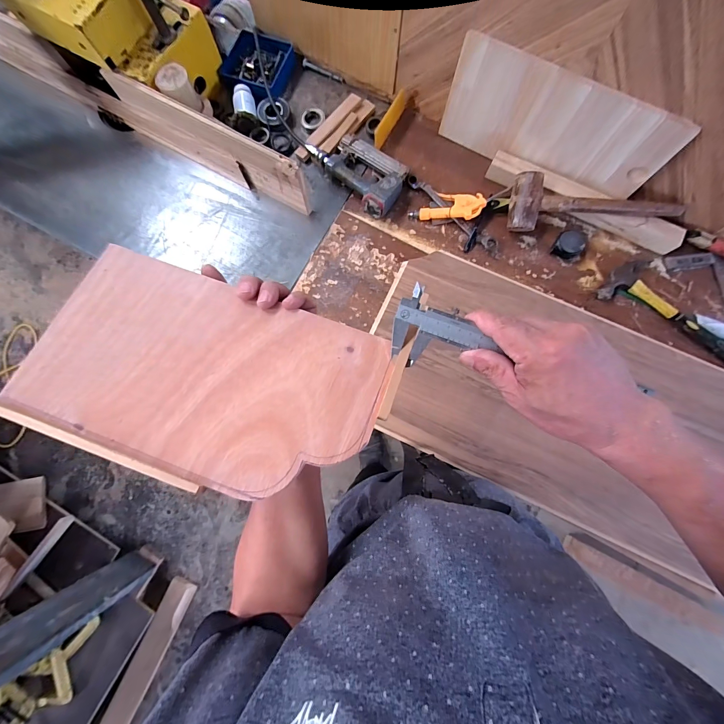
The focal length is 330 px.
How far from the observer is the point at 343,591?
11.01 inches

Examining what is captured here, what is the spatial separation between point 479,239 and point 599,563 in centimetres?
135.3

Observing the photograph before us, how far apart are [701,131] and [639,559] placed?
2.509ft

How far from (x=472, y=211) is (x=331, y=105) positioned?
0.433 m

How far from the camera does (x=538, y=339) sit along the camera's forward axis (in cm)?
24.2

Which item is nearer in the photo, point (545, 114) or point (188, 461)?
point (188, 461)

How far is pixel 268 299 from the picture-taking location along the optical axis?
1.038ft

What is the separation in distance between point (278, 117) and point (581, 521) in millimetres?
1072

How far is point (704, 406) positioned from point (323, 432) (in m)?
0.806

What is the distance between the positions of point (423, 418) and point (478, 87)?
2.142 ft

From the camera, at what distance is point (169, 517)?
4.352 ft

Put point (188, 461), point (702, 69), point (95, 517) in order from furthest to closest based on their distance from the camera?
point (95, 517)
point (702, 69)
point (188, 461)

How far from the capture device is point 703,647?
3.933 ft

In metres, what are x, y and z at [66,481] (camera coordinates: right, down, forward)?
(-1.180, 0.475, 1.312)

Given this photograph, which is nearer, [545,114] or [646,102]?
[646,102]

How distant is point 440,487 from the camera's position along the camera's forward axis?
0.445 meters

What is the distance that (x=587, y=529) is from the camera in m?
0.634

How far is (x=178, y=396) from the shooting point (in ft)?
0.968

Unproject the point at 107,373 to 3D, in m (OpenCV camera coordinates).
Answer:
(-0.233, 0.011, 0.300)

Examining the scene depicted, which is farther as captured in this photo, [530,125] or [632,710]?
[530,125]

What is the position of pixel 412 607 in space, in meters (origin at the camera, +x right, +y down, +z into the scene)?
(0.039, 0.187, 0.250)

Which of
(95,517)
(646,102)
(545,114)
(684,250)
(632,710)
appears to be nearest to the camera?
(632,710)

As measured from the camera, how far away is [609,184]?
665mm
